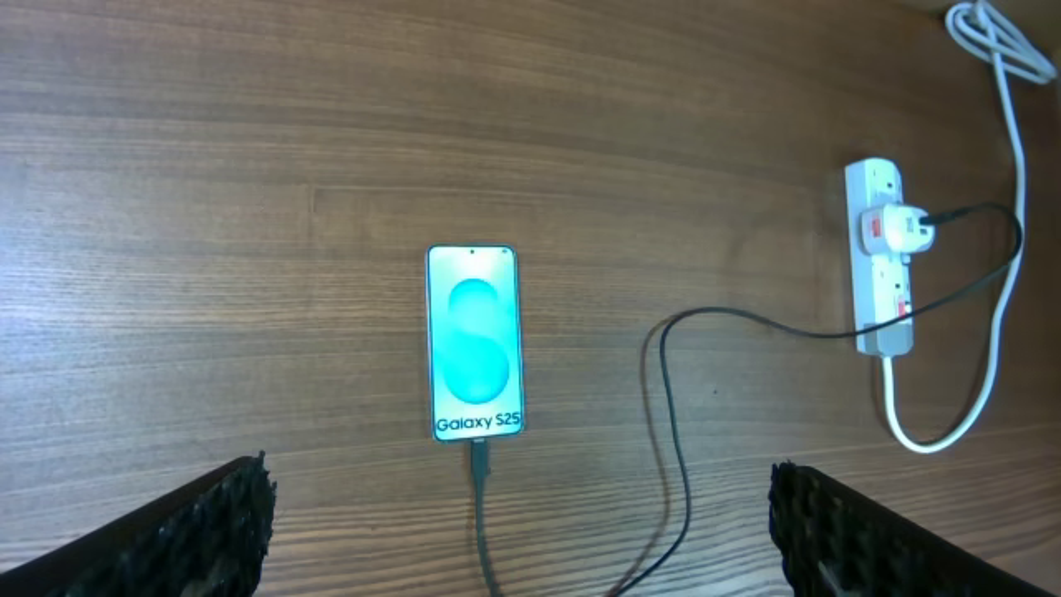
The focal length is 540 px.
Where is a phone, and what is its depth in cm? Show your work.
Position in the image: (473, 274)
Edges: (469, 246), (478, 436)
Span in pixels = √((478 - 469)² + (436 - 246)²) = 190 px
Actual span ≈ 14.4 cm
Distance from the camera = focal length · actual span / span in pixels = 540 · 14.4 / 190 = 40.9 cm
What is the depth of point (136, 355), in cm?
33.9
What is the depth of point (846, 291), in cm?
56.0
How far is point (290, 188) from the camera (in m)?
0.382
